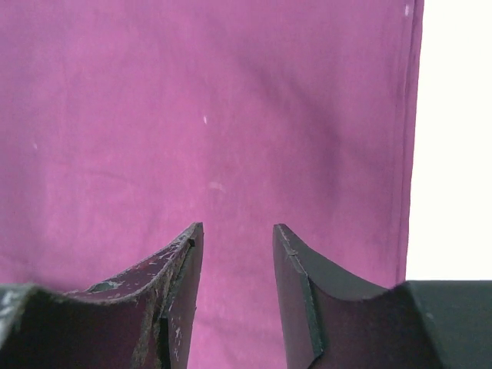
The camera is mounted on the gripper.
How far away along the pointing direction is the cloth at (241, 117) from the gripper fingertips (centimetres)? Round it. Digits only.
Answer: 10
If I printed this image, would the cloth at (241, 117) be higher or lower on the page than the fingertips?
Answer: higher
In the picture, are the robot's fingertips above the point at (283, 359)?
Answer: yes
